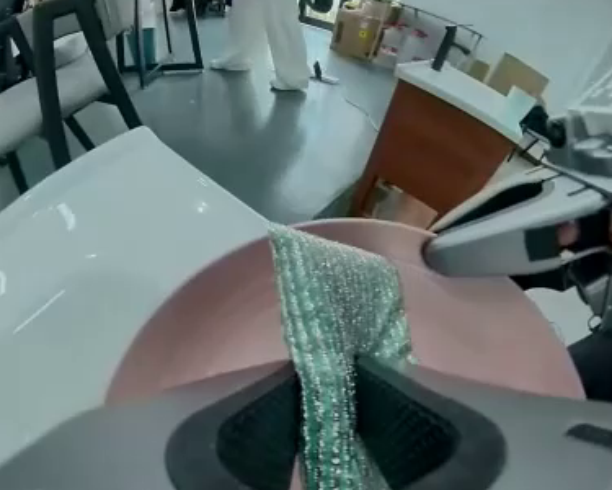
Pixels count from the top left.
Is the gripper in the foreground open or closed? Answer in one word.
Closed
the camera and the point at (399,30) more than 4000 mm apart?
No.
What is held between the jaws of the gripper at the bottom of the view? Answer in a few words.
A green sparkly scrubber
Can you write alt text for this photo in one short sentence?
A gripper holds a sparkly green scrubber over a round pink dish while another gripper arm grasps the dish's rim.
